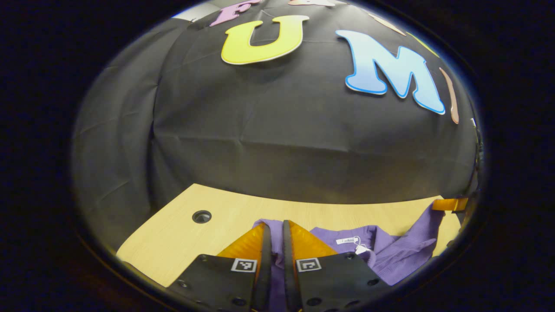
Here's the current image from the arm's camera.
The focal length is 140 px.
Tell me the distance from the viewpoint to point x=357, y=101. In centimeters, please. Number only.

25.7

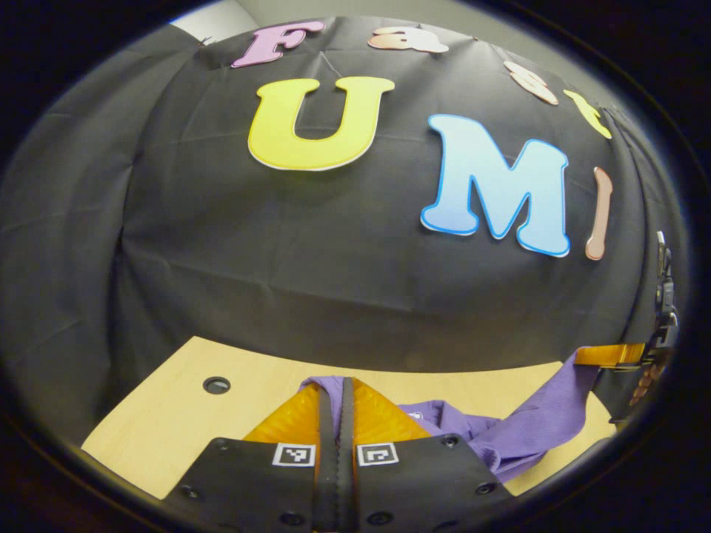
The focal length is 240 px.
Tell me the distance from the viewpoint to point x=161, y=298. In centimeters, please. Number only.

51.7

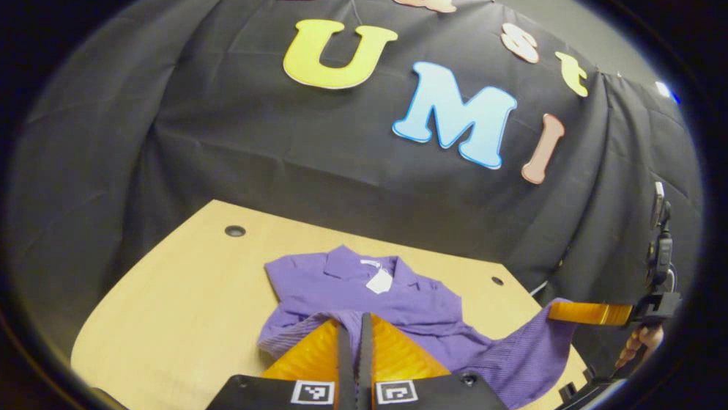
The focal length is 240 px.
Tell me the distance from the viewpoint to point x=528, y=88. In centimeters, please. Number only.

54.3

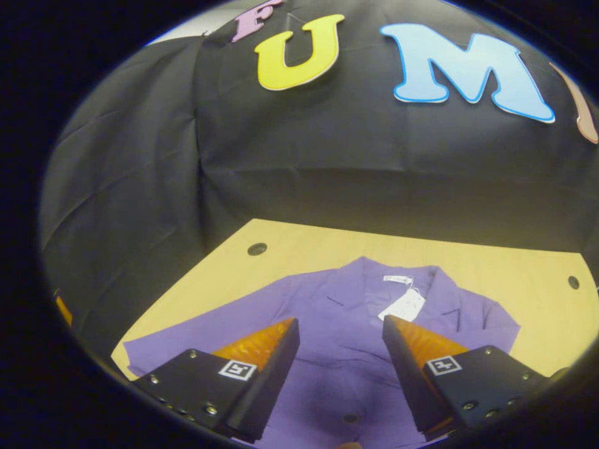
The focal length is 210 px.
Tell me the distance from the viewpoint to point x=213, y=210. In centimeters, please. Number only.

83.1

